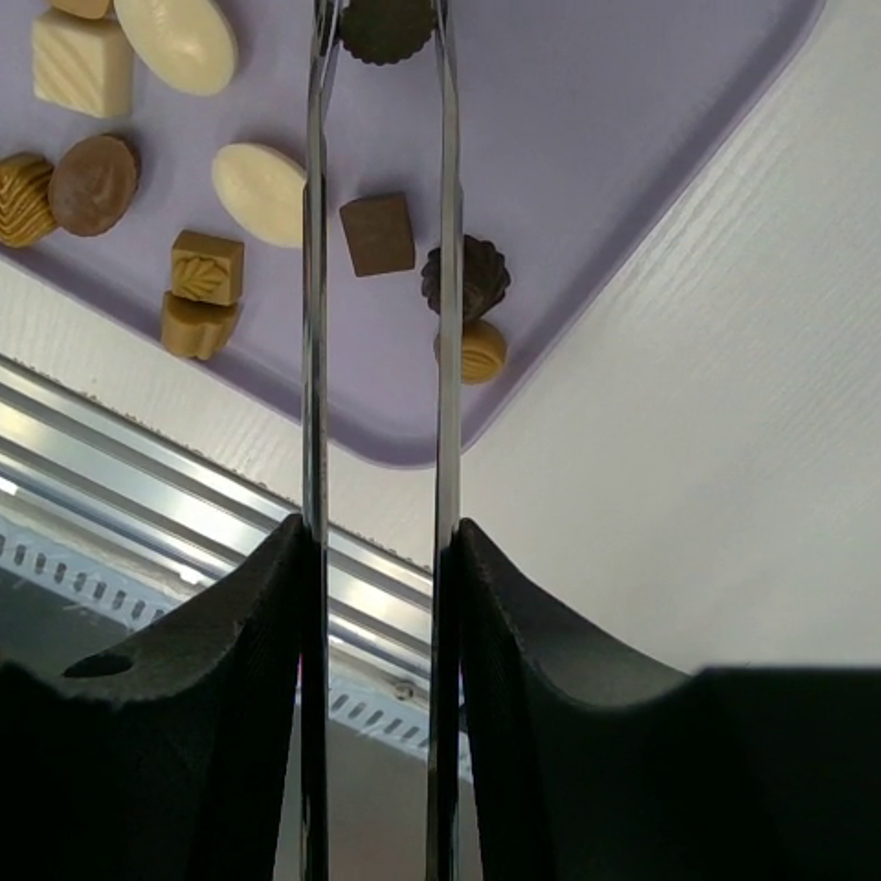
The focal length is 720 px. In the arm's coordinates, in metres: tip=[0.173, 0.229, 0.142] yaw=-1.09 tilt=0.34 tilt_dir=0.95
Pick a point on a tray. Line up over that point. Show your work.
Tray: pixel (597, 101)
Where the gripper would land: (440, 310)
Offset right in the picture ≈ 0.044 m
Offset up in the picture ≈ 0.067 m
Picture right, in the arm's axes = (cos(yaw), sin(yaw)) = (cos(-1.09), sin(-1.09)) = (0.462, -0.887)
Picture up, in the arm's axes = (-sin(yaw), cos(yaw)) = (0.887, 0.462)
Move = offset right × picture right + offset up × picture up = 0.044 × (0.462, -0.887) + 0.067 × (0.887, 0.462) = (0.080, -0.008) m
Target = tip + move = (0.173, 0.229) + (0.080, -0.008) = (0.253, 0.221) m
Length of the move = √(0.080² + (-0.008)²) = 0.080 m
Lined up to begin with (within 0.02 m)? 0.080 ≥ 0.02, so no
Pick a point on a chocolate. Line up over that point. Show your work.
Chocolate: pixel (94, 182)
Where the gripper would land: (440, 310)
Offset right in the picture ≈ -0.112 m
Offset up in the picture ≈ 0.040 m
Picture right, in the arm's axes = (cos(yaw), sin(yaw)) = (cos(-1.09), sin(-1.09)) = (0.462, -0.887)
Picture up, in the arm's axes = (-sin(yaw), cos(yaw)) = (0.887, 0.462)
Move = offset right × picture right + offset up × picture up = -0.112 × (0.462, -0.887) + 0.040 × (0.887, 0.462) = (-0.016, 0.118) m
Target = tip + move = (0.173, 0.229) + (-0.016, 0.118) = (0.157, 0.347) m
Length of the move = √((-0.016)² + 0.118²) = 0.119 m
Lined up to begin with (within 0.02 m)? 0.119 ≥ 0.02, so no
